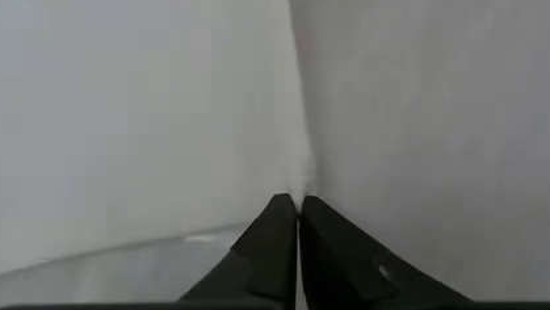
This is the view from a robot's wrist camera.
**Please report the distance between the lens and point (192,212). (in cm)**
13.9

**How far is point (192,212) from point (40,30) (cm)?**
8.2

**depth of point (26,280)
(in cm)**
14.0

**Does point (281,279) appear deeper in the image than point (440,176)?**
No.

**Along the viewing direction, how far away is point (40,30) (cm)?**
14.1

